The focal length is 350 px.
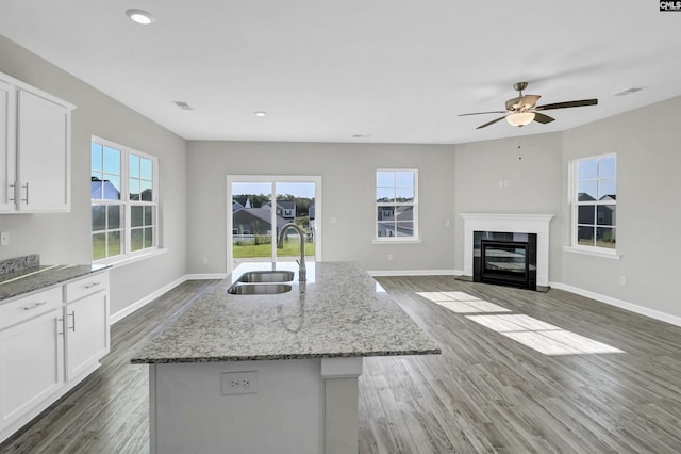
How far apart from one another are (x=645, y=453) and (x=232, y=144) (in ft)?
21.8

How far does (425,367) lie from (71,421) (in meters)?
2.58

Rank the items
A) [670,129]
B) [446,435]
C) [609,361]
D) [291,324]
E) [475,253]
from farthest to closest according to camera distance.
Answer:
[475,253] → [670,129] → [609,361] → [446,435] → [291,324]

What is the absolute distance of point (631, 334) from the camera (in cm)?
385

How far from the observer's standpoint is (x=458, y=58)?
3113 millimetres

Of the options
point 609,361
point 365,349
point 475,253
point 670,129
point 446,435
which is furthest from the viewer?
point 475,253

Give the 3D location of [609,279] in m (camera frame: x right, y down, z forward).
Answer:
(3.86, 0.76, 5.09)

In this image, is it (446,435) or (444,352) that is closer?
(446,435)

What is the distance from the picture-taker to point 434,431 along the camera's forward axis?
218 cm

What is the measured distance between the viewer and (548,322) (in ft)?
13.9

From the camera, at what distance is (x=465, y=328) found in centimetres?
402

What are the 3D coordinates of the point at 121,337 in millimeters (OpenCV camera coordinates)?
(-2296, 1157, 3717)

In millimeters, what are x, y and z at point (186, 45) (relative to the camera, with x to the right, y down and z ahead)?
(-1235, -1457, 2842)

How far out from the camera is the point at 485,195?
6.72m

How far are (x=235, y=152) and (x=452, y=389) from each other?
220 inches

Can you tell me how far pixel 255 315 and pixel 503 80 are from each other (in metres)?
3.45

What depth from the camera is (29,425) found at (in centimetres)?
221

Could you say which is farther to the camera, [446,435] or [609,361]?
[609,361]

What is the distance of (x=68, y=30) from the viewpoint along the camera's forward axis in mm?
2602

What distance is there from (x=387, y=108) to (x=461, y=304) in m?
2.91

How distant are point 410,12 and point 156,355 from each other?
2.49m

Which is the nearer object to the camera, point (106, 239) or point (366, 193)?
point (106, 239)

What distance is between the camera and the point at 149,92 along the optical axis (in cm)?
396
